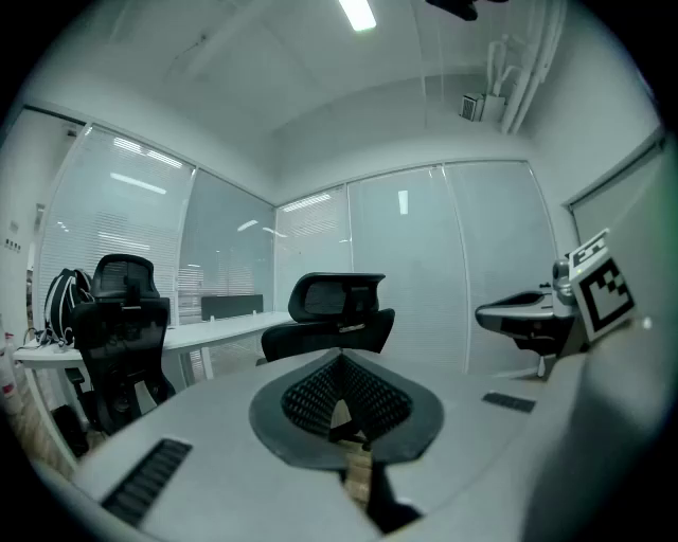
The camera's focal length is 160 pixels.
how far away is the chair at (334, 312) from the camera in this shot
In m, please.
0.47 metres
